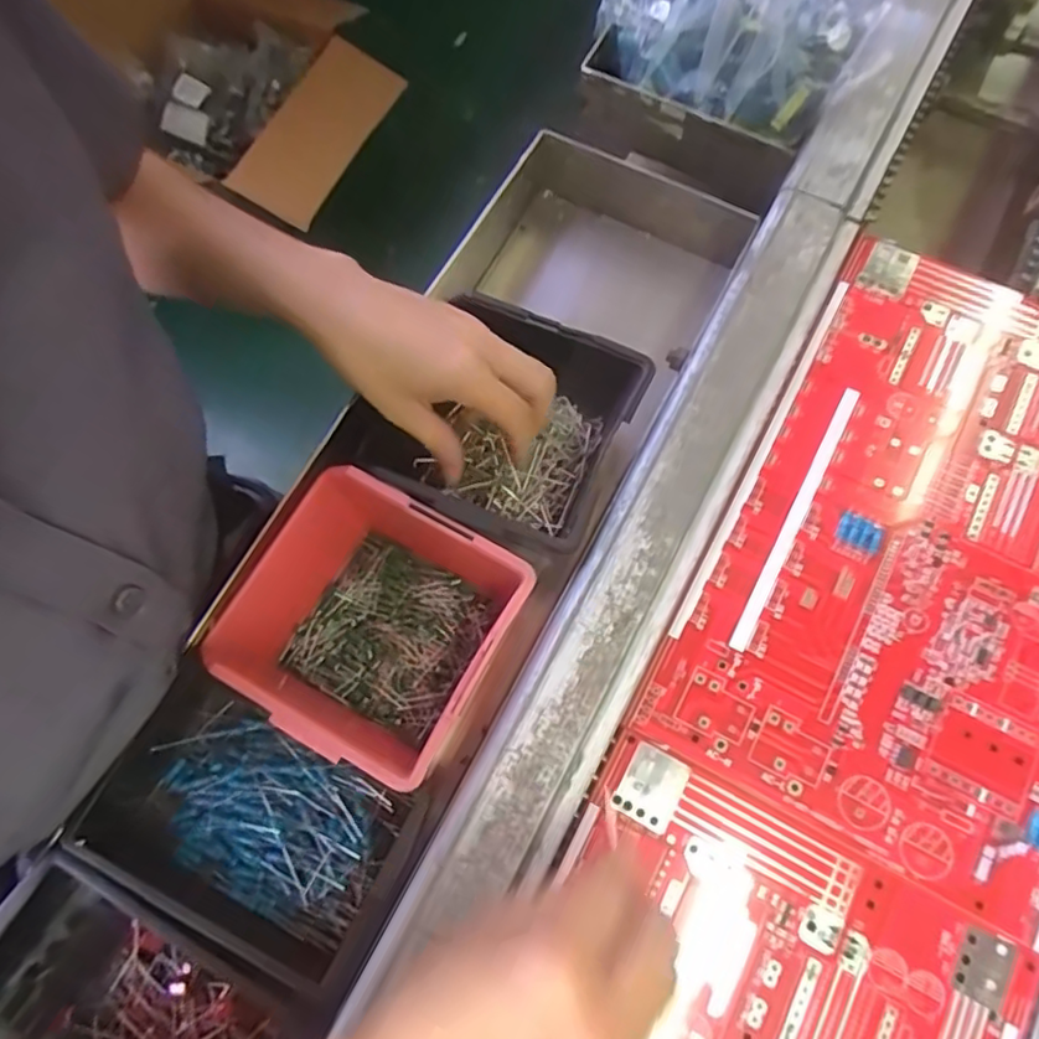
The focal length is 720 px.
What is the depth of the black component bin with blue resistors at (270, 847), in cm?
34.2
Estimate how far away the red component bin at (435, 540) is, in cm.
37.1
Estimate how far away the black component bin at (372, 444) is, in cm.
40.4
